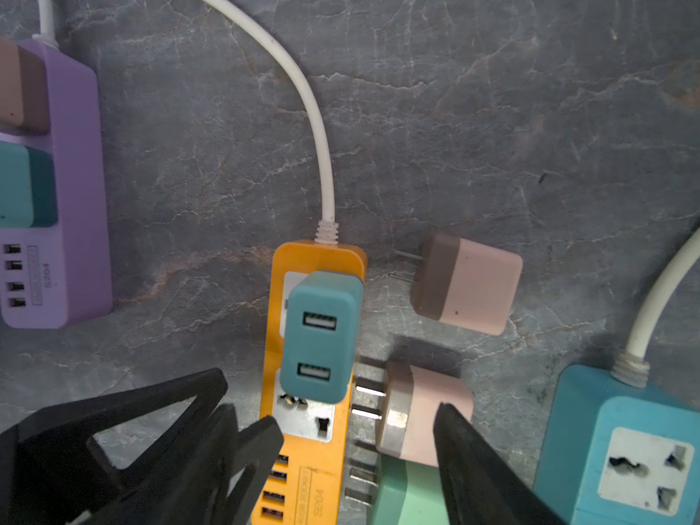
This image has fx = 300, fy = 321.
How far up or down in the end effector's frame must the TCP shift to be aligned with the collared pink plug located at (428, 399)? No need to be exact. down 4 cm
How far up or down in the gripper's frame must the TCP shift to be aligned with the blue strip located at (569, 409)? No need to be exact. down 5 cm
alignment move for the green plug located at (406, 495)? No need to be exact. right 4 cm, down 9 cm
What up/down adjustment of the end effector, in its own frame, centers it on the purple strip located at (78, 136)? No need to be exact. up 7 cm
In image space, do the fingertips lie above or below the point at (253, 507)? above
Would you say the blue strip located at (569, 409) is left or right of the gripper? right
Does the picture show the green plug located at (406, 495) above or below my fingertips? below
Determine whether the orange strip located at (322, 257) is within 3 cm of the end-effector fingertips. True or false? false
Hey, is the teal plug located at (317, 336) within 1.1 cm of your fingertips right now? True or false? false
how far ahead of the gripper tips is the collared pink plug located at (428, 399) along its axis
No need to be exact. approx. 4 cm
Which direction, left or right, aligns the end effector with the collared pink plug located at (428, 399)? right
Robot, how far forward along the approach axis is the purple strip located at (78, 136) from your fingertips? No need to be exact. approx. 14 cm
